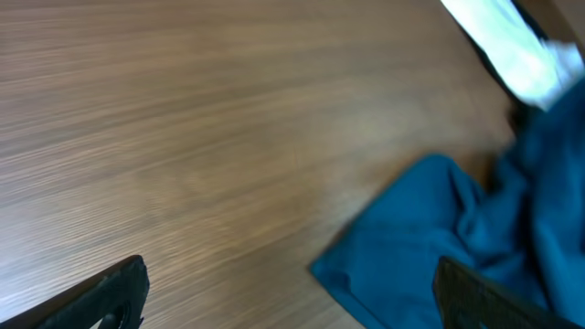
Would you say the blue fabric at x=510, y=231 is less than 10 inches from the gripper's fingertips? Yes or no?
no
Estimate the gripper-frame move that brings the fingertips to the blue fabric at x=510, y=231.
10.6 inches right, 6.4 inches down, 8.7 inches forward
